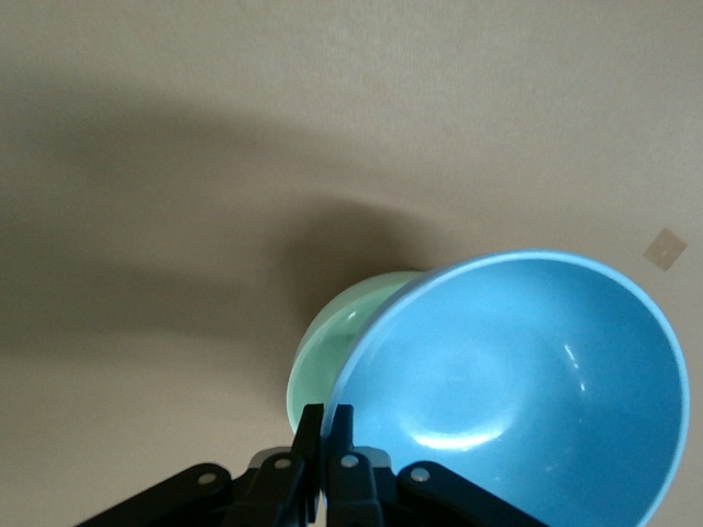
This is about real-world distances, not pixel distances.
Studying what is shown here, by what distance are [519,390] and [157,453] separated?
0.788 feet

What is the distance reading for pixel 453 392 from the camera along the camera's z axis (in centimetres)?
19.3

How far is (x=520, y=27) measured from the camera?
0.225 m

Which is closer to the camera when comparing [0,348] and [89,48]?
[89,48]

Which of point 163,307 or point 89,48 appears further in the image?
point 163,307

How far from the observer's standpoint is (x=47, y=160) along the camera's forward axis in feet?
0.674

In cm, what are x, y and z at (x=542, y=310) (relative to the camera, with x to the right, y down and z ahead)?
(7.7, 1.7, 17.4)

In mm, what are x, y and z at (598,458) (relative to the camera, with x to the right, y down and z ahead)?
(103, 81, 179)

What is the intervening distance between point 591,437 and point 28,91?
295 millimetres

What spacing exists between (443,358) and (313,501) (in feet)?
0.277

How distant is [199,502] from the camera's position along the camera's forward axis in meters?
0.102

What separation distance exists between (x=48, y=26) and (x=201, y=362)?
188 millimetres

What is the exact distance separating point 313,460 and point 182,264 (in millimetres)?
151

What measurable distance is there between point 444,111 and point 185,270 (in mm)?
170

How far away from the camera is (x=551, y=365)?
187mm

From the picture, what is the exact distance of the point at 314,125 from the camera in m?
0.224

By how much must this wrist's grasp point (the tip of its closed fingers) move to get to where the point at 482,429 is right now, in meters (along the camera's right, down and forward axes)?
(0.070, 0.013, 0.033)

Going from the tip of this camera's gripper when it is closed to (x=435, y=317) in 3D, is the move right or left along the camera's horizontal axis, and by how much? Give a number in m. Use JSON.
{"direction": "right", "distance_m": 0.044}

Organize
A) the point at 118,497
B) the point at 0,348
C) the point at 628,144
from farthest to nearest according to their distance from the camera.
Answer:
the point at 118,497
the point at 628,144
the point at 0,348

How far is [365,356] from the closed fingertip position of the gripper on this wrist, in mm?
31

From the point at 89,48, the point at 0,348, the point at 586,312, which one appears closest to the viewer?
the point at 586,312

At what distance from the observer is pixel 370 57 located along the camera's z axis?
216 millimetres

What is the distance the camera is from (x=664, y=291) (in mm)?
322

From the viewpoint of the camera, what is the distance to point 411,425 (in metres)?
0.190

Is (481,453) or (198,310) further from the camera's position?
(198,310)

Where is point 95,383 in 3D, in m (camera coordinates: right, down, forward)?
(-0.159, 0.071, 0.258)

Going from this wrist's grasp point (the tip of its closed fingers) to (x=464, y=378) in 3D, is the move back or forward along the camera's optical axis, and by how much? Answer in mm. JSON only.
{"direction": "forward", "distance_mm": 28}
